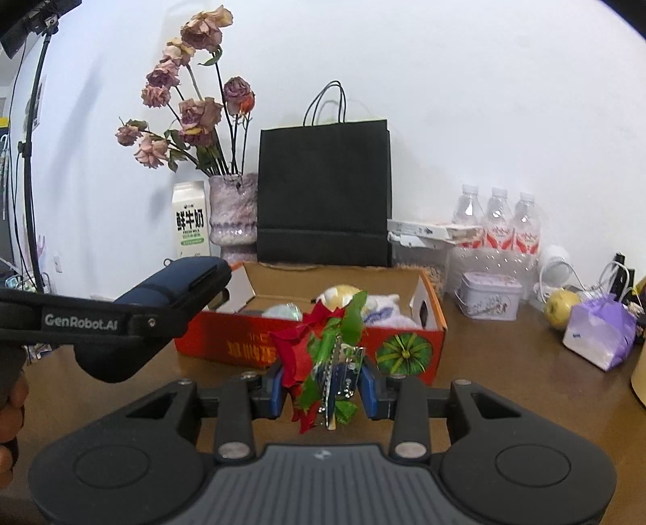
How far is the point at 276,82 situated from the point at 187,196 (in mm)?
342

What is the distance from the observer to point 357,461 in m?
0.053

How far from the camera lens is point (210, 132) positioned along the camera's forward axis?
1.576ft

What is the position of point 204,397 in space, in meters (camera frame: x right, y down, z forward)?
(-0.038, 0.034, 0.086)

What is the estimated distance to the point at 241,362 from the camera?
0.345 m

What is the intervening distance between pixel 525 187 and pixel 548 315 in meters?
0.271

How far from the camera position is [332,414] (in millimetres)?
111

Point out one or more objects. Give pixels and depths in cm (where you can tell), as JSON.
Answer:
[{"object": "case", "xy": [490, 296], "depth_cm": 45.3}, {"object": "yellow plush toy", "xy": [339, 292], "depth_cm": 35.4}, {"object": "box", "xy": [226, 343], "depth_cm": 33.9}, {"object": "purple pack", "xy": [598, 335]}]

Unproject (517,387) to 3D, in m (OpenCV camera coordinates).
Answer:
(0.226, 0.112, 0.287)

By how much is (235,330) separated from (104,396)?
0.186 meters

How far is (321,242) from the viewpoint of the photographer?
54.8 cm

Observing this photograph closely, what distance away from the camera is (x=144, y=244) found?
851mm

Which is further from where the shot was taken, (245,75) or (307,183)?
(245,75)

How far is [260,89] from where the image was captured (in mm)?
591

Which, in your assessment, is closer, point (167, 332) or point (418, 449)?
point (418, 449)

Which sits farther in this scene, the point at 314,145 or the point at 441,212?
the point at 441,212

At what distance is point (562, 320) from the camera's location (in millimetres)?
375

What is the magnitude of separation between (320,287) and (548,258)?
454mm
